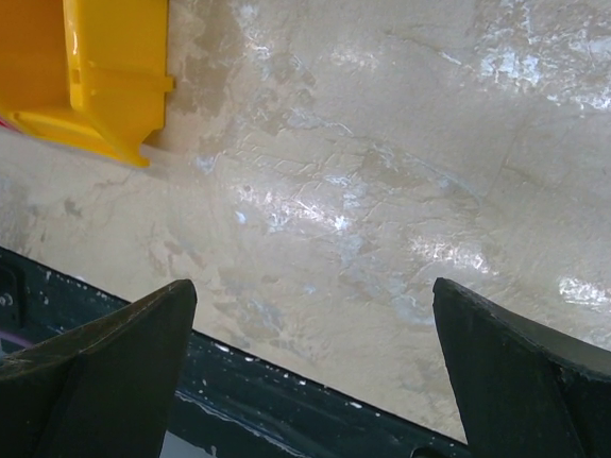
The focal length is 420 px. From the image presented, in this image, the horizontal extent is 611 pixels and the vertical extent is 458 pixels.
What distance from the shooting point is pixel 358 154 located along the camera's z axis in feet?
0.822

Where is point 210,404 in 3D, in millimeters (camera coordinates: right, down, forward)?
(-80, 149, 353)

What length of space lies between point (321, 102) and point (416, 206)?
0.084 metres

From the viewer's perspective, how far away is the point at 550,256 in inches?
8.53

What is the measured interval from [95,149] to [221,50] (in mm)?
114

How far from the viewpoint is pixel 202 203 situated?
31.2 centimetres

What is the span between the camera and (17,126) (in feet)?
1.038

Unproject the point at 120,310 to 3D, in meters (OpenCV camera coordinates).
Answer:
(-0.049, 0.022, 0.111)

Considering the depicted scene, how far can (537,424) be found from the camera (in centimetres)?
7.9

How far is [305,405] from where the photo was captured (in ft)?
1.016

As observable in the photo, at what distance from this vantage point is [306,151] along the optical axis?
0.871 ft

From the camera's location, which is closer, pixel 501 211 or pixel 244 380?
pixel 501 211

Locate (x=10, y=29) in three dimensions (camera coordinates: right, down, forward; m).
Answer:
(-0.207, -0.140, 0.298)

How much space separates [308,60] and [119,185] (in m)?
0.193

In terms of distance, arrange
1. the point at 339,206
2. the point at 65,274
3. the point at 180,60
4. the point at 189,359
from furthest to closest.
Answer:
the point at 65,274 > the point at 189,359 > the point at 180,60 > the point at 339,206

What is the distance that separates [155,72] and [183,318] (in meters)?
0.211

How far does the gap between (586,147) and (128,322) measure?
0.214 m

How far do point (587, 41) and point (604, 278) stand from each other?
0.380ft

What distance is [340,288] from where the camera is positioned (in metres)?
0.277

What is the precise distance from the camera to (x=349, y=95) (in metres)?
0.245

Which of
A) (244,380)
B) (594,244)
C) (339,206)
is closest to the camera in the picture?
(594,244)

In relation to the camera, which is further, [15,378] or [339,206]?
[339,206]
